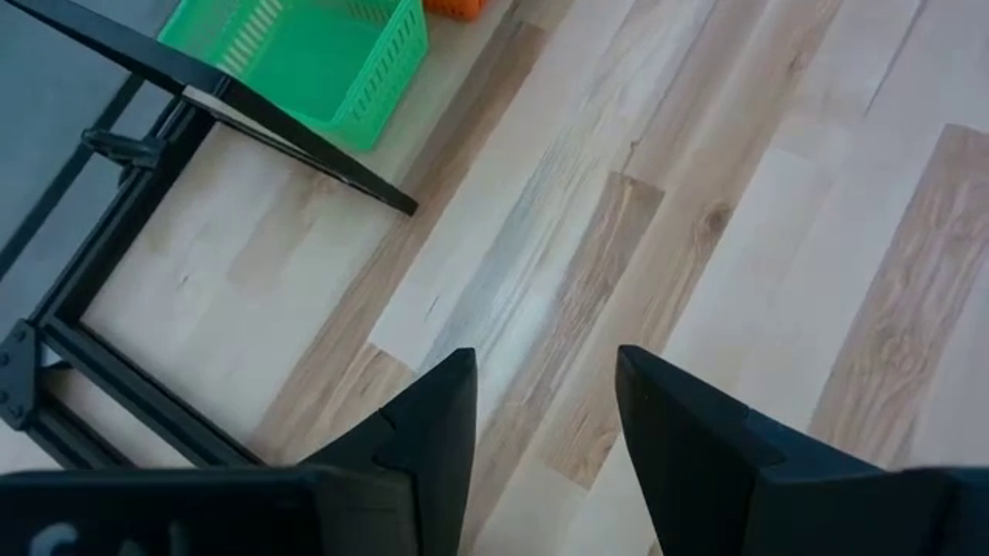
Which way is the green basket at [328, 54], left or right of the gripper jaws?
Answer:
Left.
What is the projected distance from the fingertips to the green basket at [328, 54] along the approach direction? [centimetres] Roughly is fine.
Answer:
About 31 centimetres.
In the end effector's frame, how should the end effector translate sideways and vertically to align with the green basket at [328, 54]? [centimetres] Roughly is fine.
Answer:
Left 14 centimetres; up 9 centimetres.
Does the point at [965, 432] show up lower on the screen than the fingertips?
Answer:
Yes.
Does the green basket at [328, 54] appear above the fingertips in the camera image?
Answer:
Yes.
